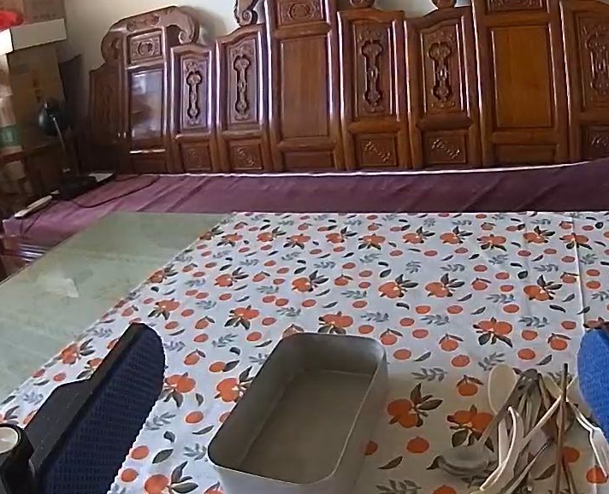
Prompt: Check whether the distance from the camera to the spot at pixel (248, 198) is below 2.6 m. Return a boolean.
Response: true

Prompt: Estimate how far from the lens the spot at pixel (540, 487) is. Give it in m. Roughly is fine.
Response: 0.39 m

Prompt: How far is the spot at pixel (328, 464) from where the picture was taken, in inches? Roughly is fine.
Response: 19 in

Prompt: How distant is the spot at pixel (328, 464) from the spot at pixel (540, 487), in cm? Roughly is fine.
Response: 20 cm

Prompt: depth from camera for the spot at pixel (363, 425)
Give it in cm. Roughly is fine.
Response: 47 cm

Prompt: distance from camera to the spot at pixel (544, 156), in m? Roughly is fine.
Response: 1.42 m

